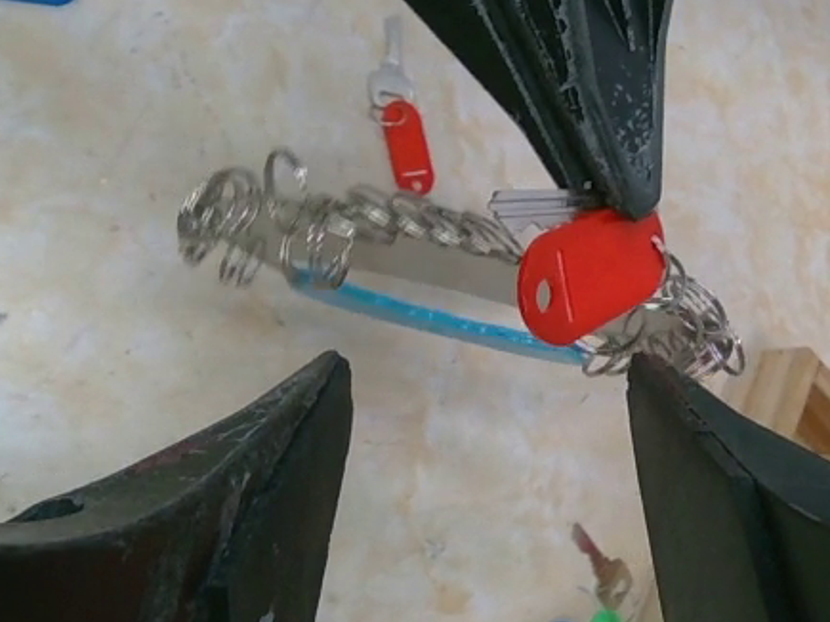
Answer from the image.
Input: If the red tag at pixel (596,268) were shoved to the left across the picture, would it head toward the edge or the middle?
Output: the middle
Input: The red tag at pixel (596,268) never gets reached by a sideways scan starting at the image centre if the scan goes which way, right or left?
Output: left
